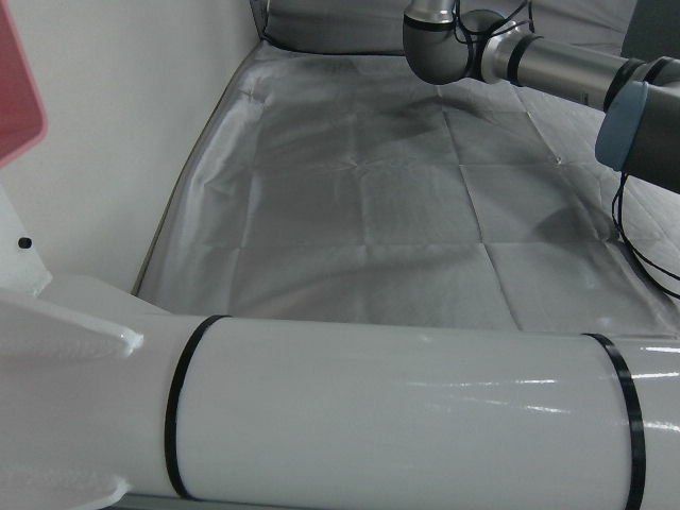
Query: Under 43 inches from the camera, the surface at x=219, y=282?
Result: yes
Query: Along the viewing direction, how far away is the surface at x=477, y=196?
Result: 31.7 inches
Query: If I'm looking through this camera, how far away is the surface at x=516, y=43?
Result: 34.3 inches
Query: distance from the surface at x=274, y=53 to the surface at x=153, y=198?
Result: 25.3 inches
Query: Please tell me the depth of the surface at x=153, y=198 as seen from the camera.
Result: 26.8 inches
